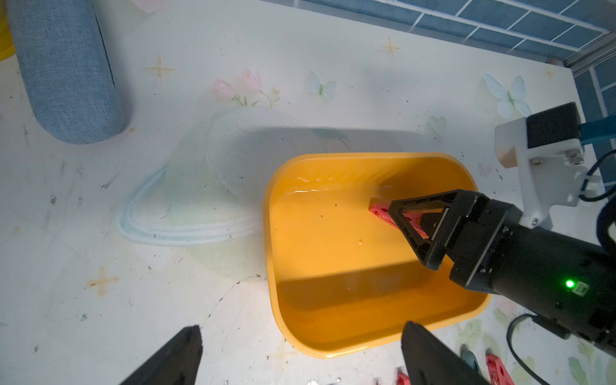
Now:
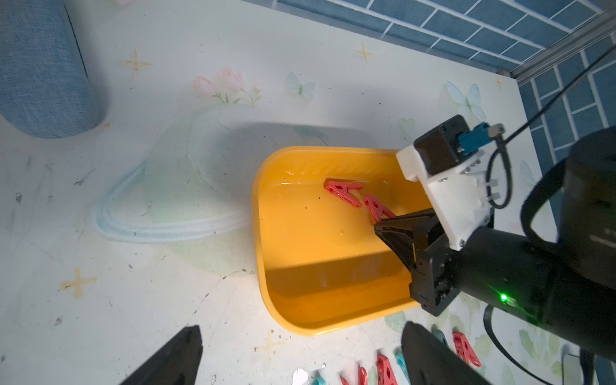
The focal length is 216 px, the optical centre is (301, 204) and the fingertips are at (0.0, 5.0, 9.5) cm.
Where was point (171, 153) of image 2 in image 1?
[190, 156]
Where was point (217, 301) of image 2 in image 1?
[231, 306]
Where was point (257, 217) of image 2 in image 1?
[268, 226]
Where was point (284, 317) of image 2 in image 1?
[294, 336]
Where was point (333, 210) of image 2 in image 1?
[351, 219]
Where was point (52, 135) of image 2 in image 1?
[81, 141]
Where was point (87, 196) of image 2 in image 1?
[112, 199]
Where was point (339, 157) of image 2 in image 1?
[358, 163]
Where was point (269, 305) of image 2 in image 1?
[279, 320]
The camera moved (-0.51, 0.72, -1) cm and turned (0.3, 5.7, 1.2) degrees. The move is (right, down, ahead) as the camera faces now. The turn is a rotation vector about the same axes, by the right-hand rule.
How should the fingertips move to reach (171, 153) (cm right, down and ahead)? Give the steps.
Match in image 1: (190, 156)
Lens distortion: small
With the camera's turn undone = (190, 156) rotated by (-0.3, -5.7, -1.2) degrees = (160, 157)
Disparity in x = 160 - 171 = -11 px
Pixels from centre = 160 - 301 = -141 px
Depth = (focal length · move right - pixels from centre · move ahead) / disparity = (216 · (-0.51) - (-141) · (-1)) / (-11) = (-110.16 - 141) / (-11) = -251.16 / (-11) = 22.8 cm
Right of the camera ≈ -13.7 cm
Down from the camera ≈ -5.1 cm
From the fingertips = (right, down, depth) - fingertips = (-13.7, -5.1, 22.8) - (0.0, 5.0, 9.5) = (-13.7, -10.1, 13.3) cm
Would the fingertips close on that exact spot? no
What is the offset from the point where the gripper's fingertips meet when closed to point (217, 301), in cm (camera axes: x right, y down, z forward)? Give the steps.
Match in image 1: (231, 306)
Lens distortion: small
With the camera's turn undone = (231, 306) rotated by (-0.3, -5.7, -1.2) degrees = (208, 313)
Disparity in y = 313 - 301 = 12 px
Pixels from centre = 313 - 204 = 109 px
Depth = (focal length · move down - pixels from centre · move ahead) / disparity = (216 · 0.72 - 109 · (-1)) / 12 = (155.52 - (-109)) / 12 = 264.52 / 12 = 22.0 cm
Right of the camera ≈ -8.6 cm
Down from the camera ≈ 9.2 cm
From the fingertips = (right, down, depth) - fingertips = (-8.6, 9.2, 22.0) - (0.0, 5.0, 9.5) = (-8.6, 4.2, 12.5) cm
Would the fingertips close on that exact spot? no
